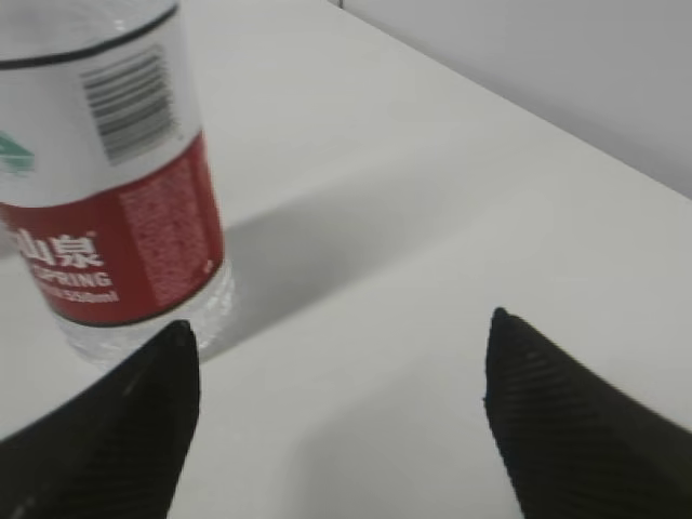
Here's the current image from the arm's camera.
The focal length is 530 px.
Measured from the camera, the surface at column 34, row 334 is 212 mm away.
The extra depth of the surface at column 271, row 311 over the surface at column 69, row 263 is 54 mm.
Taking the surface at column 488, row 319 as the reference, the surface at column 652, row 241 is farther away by 33 mm.
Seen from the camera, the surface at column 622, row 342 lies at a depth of 208 mm.
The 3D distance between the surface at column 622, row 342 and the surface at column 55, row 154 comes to 205 mm.
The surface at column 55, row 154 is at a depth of 140 mm.
